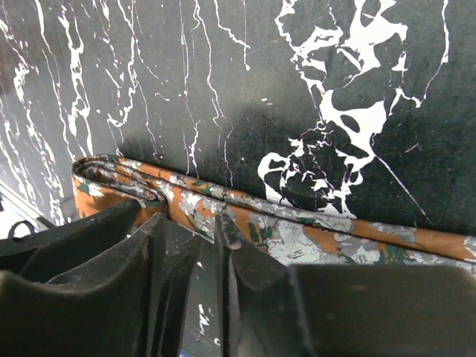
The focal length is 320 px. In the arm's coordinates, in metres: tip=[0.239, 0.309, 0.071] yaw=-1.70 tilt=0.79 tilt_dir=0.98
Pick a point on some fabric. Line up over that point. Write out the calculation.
Fabric: pixel (302, 236)
Where the gripper would land: (256, 174)
Gap right in the image ≈ 0.038 m
Gap up in the image ≈ -0.015 m
Image right, in the arm's axes = (cos(yaw), sin(yaw)) = (cos(-1.70), sin(-1.70)) = (-0.129, -0.992)
Image up, in the arm's axes = (-sin(yaw), cos(yaw)) = (0.992, -0.129)
Move = gap right × image right + gap up × image up = 0.038 × (-0.129, -0.992) + (-0.015) × (0.992, -0.129) = (-0.020, -0.036) m
New position = tip + move = (0.239, 0.309) + (-0.020, -0.036) = (0.219, 0.273) m
Distance to move = √((-0.020)² + (-0.036)²) = 0.041 m
Lined up to begin with (within 0.02 m)? 0.041 ≥ 0.02, so no
